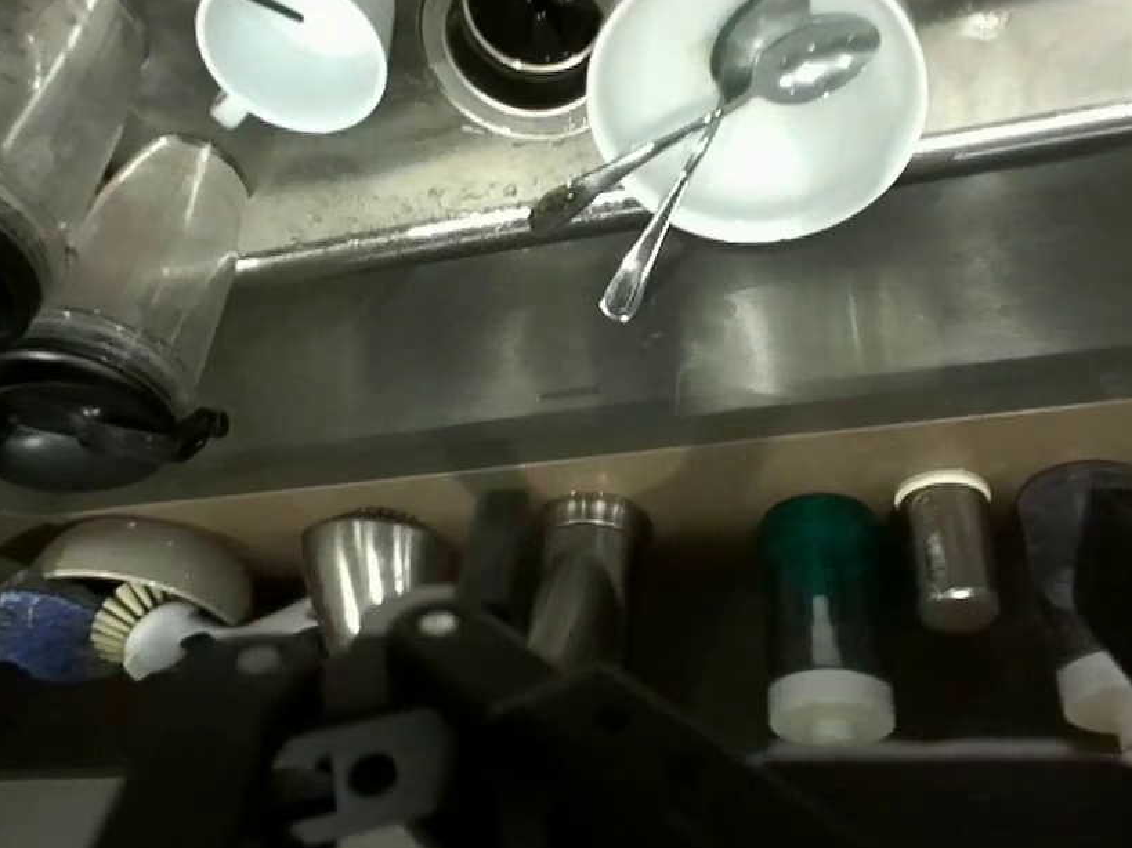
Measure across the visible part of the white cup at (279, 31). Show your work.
Actual size ≈ 8.6 cm
Edges: (195, 31), (390, 31)
Size in pixels = 390 - 195 = 195 px
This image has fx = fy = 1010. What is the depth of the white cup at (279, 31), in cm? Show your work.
Distance from the camera = focal length · actual size / size in pixels = 1010 · 8.6 / 195 = 44.5 cm
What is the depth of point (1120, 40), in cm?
50.1
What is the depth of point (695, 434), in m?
0.514
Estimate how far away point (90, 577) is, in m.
0.564
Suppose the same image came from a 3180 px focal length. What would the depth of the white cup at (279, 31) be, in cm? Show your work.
Distance from the camera = focal length · actual size / size in pixels = 3180 · 8.6 / 195 = 140.2 cm
